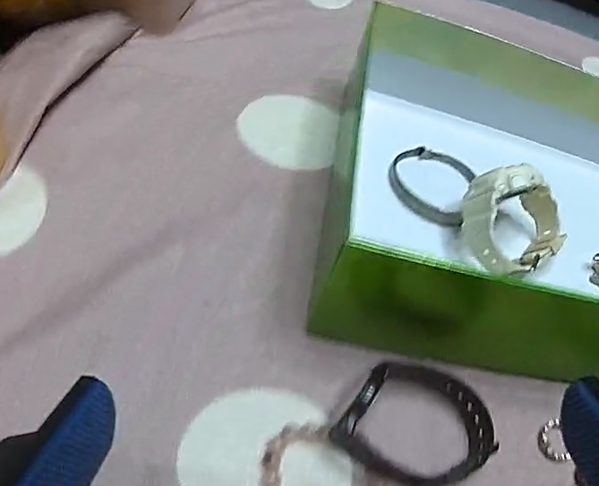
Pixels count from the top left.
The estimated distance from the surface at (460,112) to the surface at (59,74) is 28cm.
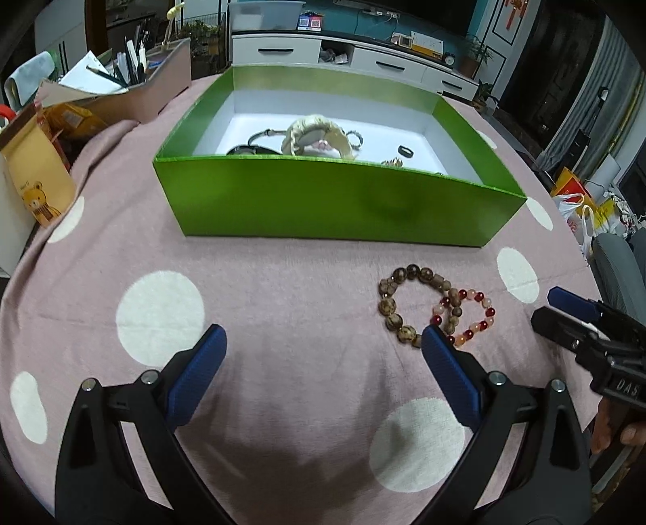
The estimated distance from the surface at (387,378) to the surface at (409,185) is 12cm.
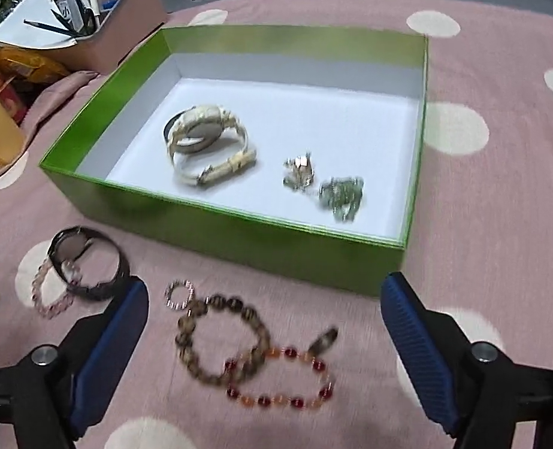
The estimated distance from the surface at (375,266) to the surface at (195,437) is 15cm.
